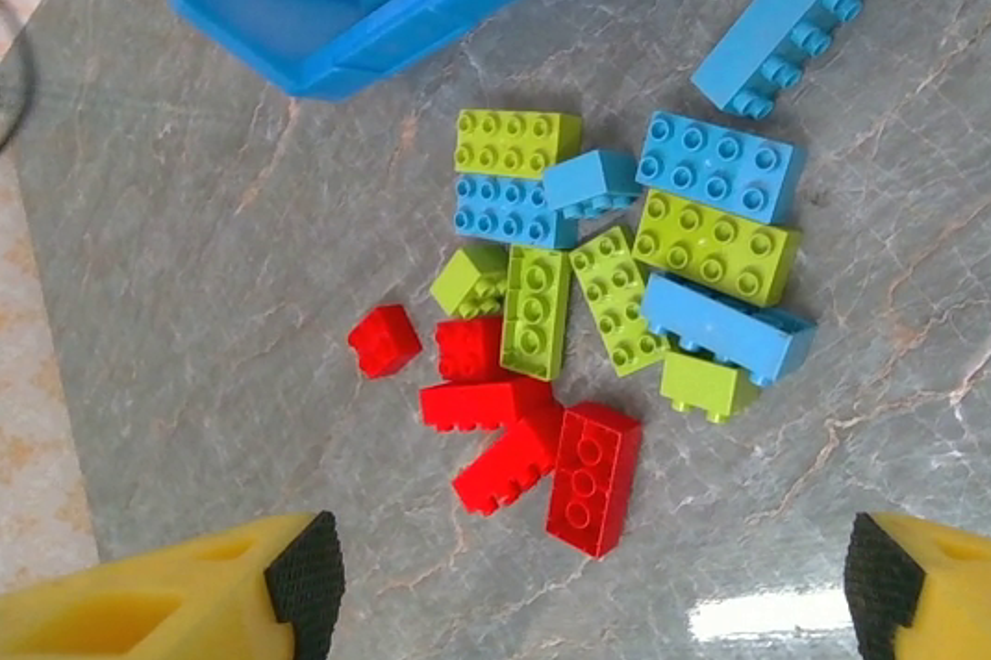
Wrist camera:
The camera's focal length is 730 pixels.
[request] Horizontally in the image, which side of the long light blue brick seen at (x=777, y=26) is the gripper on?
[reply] left
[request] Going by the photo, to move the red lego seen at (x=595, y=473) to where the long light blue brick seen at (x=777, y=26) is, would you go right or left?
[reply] right
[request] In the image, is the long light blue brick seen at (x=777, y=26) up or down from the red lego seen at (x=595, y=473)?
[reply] up
